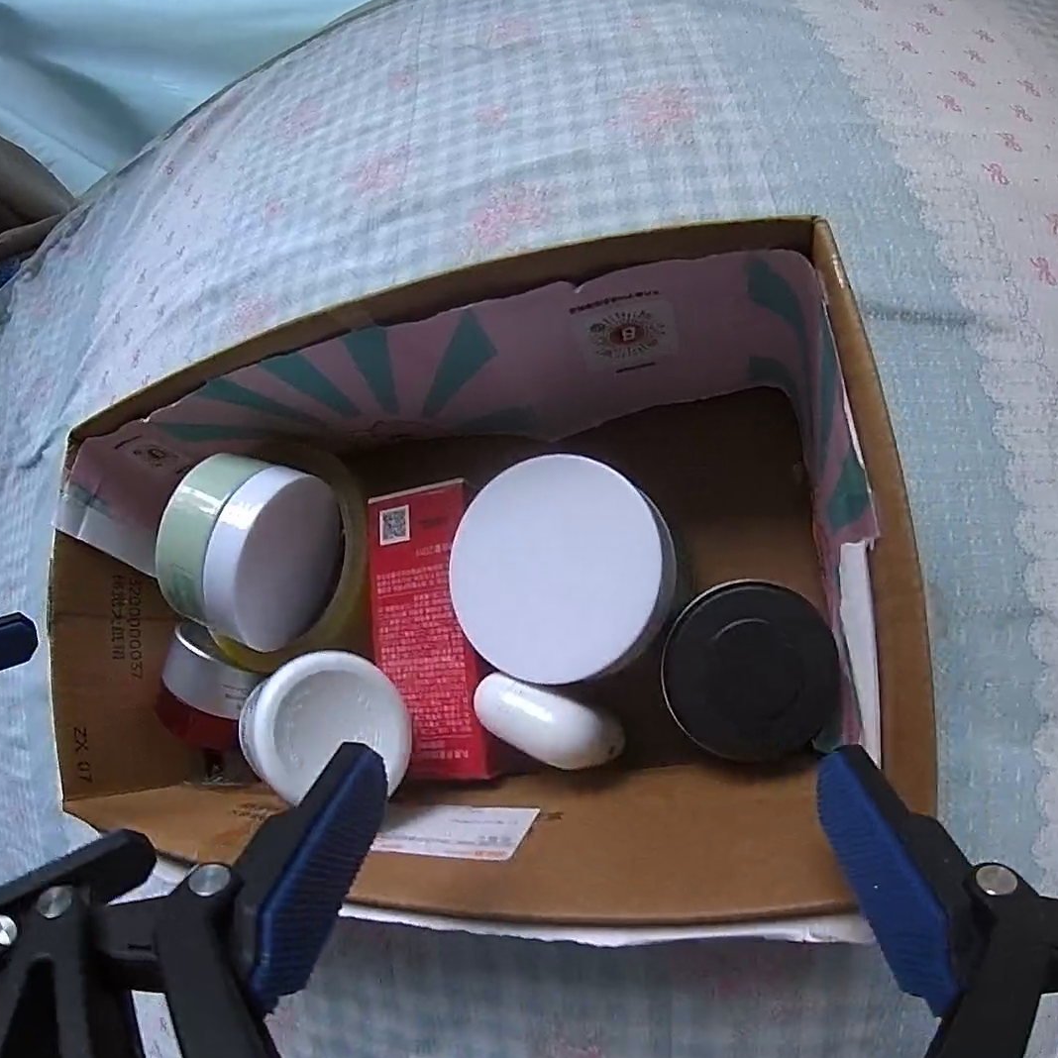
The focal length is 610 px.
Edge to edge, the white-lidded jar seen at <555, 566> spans 0.067 m.
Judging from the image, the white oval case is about 0.049 m long.
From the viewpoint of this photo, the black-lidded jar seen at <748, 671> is 0.165 m away.
